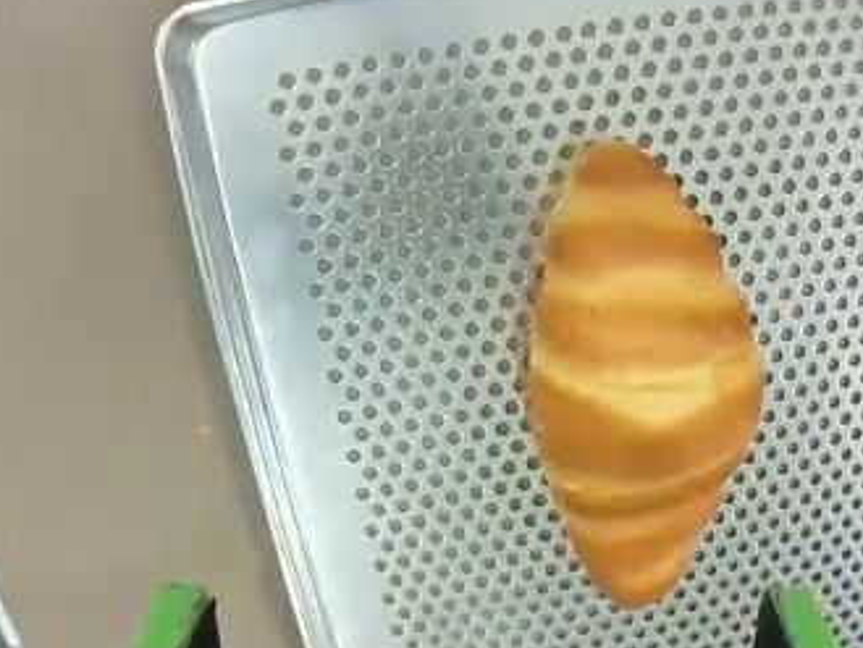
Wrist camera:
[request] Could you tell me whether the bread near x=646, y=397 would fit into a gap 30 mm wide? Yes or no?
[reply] No
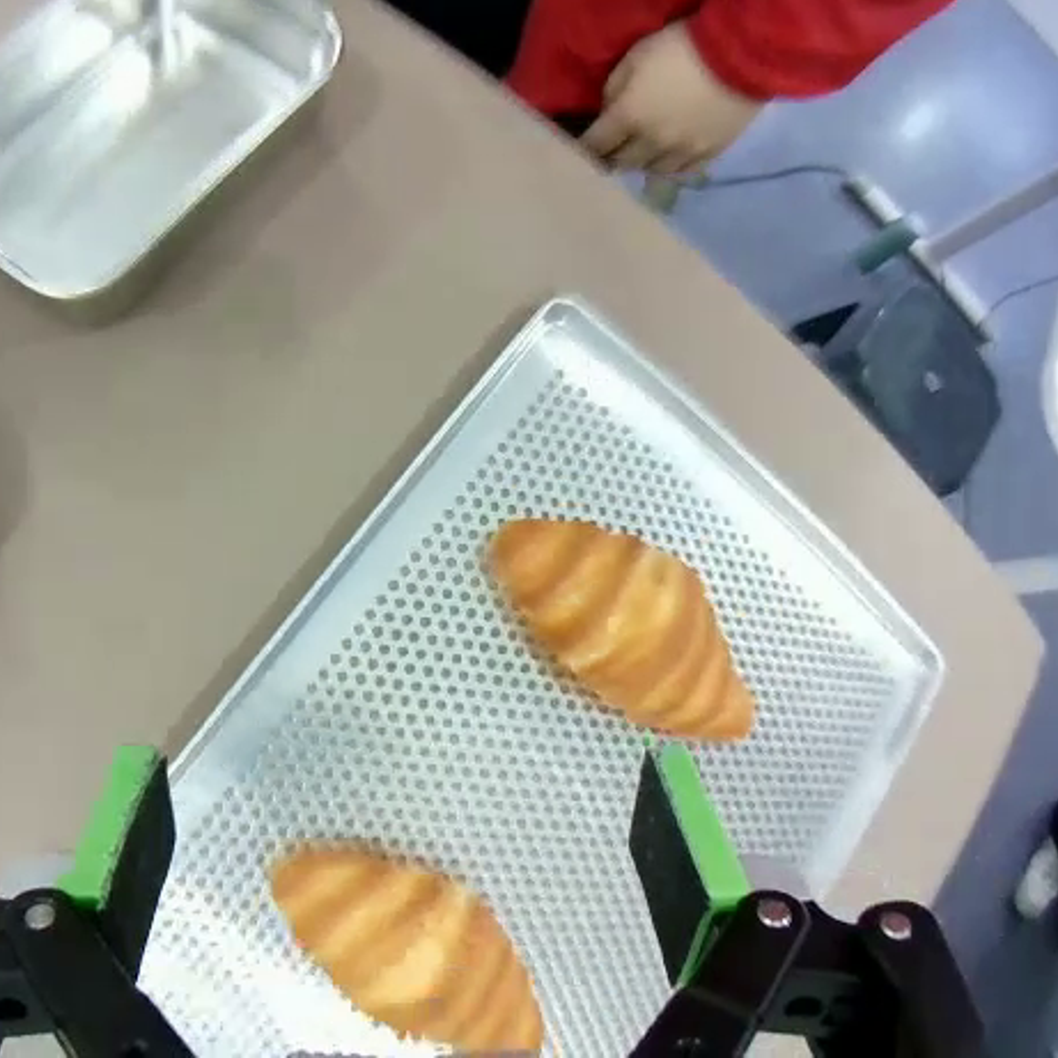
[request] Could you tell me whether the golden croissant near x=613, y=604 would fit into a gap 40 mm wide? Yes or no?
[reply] No
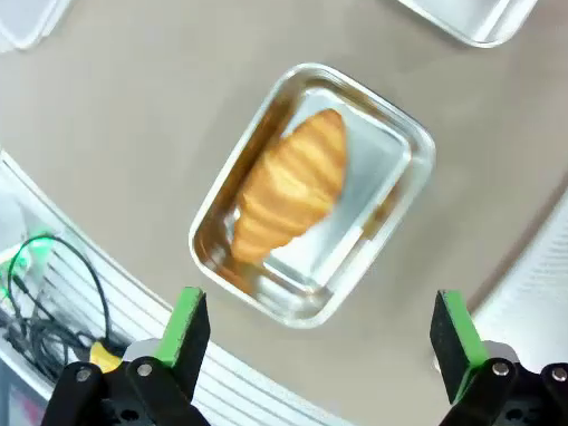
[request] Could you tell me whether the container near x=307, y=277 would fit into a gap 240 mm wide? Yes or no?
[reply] Yes
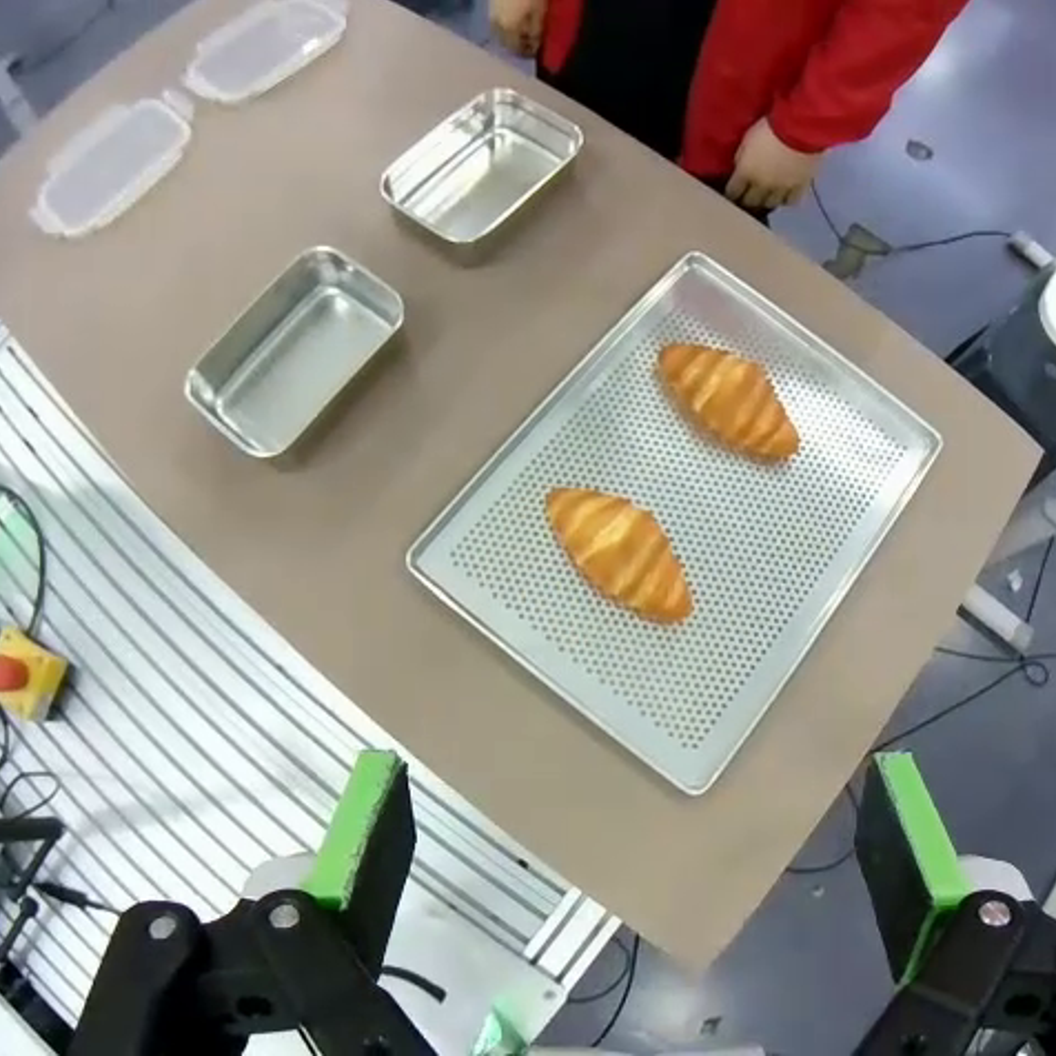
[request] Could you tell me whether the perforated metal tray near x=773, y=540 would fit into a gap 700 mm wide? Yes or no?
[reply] Yes
